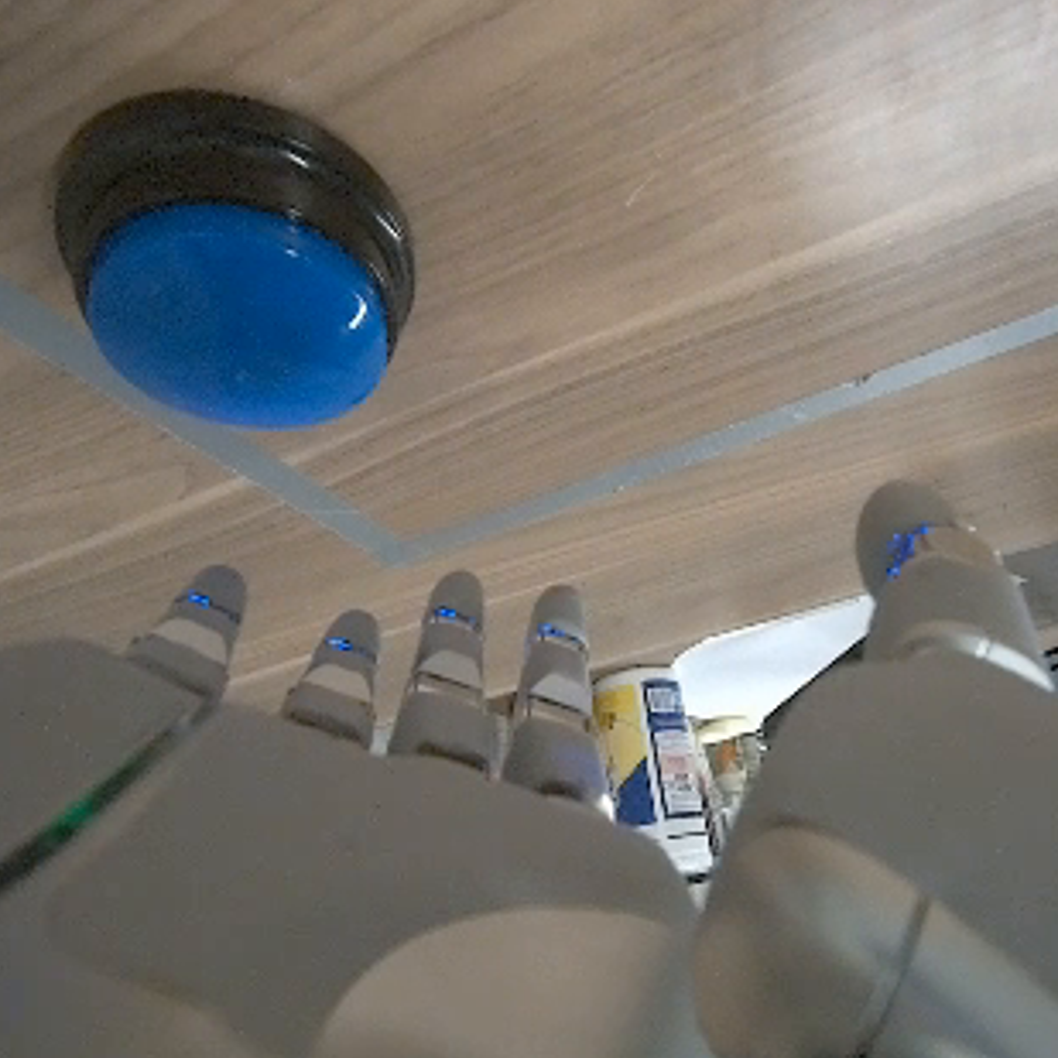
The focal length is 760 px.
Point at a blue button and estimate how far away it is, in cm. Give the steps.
Position in the image: (237, 313)
Edge pixels: (237, 207), (237, 422)
Size in the image = 422 - 207 = 215 px
Actual size ≈ 5.6 cm
Distance = focal length · actual size / size in the image = 760 · 5.6 / 215 = 19.8 cm
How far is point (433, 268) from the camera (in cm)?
22.5
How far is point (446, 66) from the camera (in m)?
0.175
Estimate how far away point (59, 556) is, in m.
0.334
